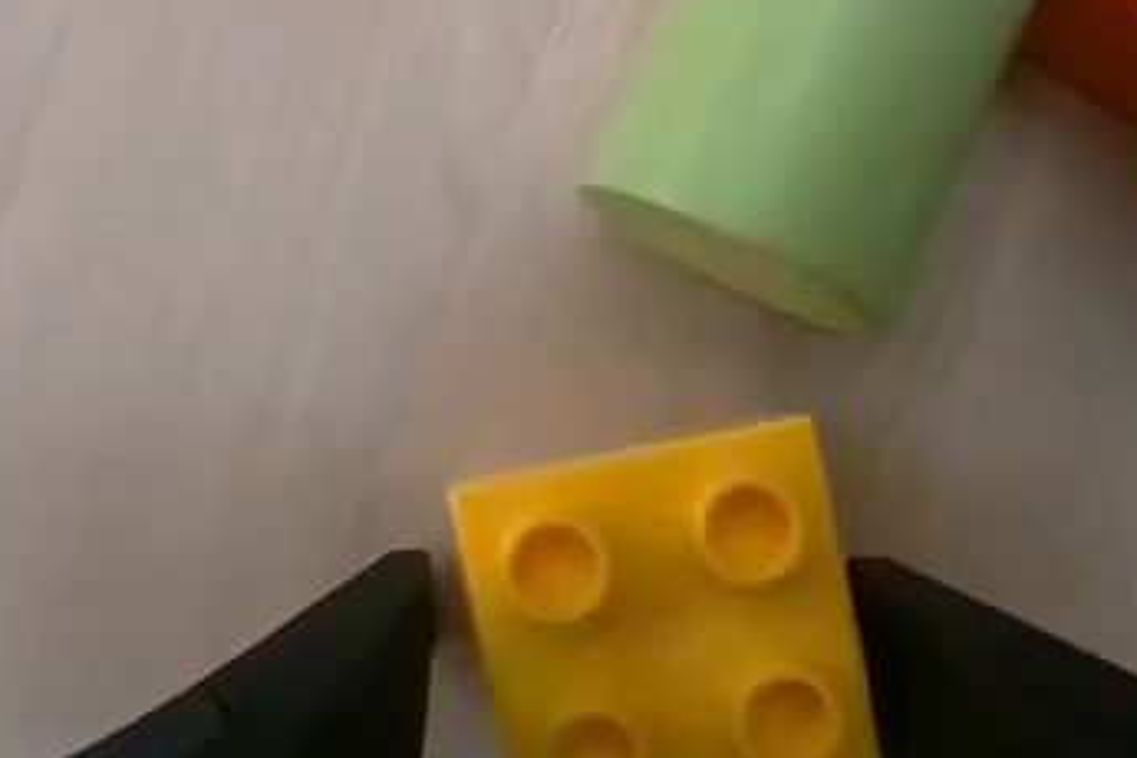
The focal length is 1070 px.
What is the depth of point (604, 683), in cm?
8.9
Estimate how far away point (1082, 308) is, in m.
0.109
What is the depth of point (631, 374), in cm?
10.9
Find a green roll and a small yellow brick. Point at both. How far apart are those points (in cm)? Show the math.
Green roll: pixel (782, 149), depth ≈ 8.3 cm
Small yellow brick: pixel (650, 555), depth ≈ 8.8 cm
Gap across the image ≈ 3.4 cm
Depth gap = 8.8 - 8.3 = 0.5 cm
Distance = √(gap across the image² + depth gap²) = √(3.4² + 0.5²) = 3.4 cm
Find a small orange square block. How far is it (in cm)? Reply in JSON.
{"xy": [1122, 24], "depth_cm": 9.1}
